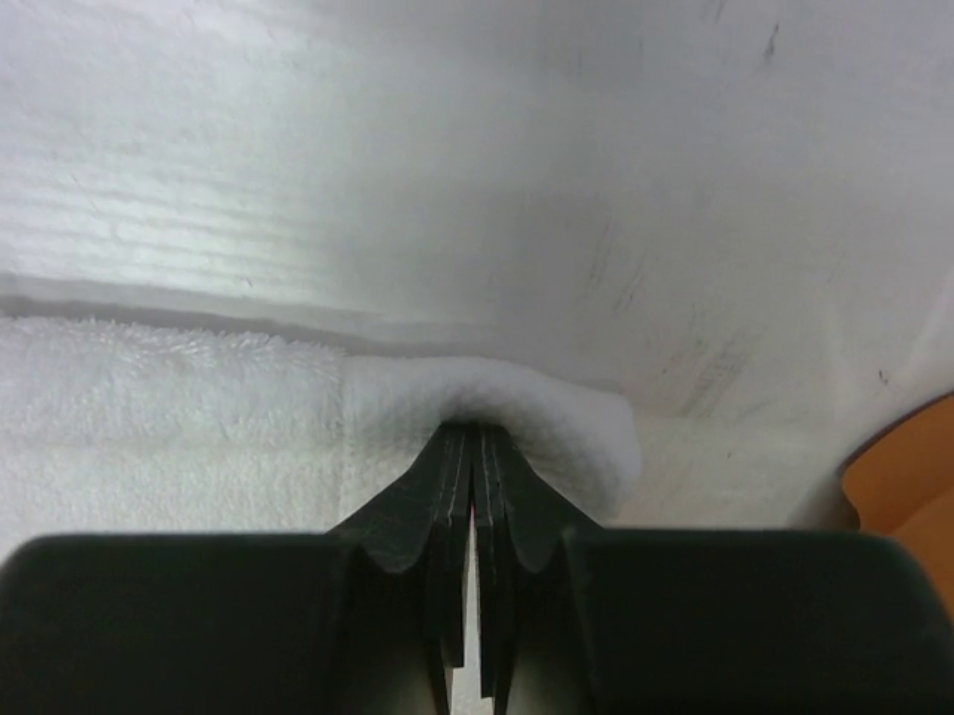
**Question:** Which way is the cloth at 164,402, left or right of the gripper jaws?
**Answer:** Left.

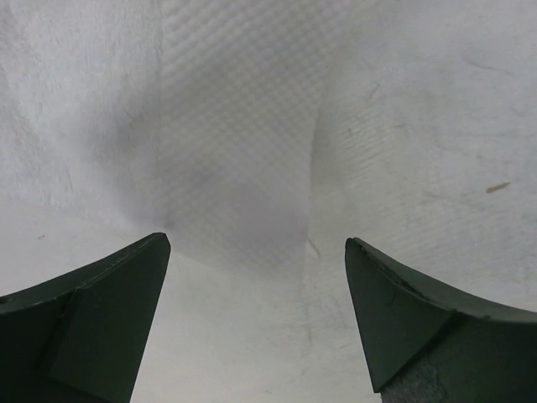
**Question:** Which way is the white towel at 235,126, left or right of the gripper jaws?
**Answer:** Left.

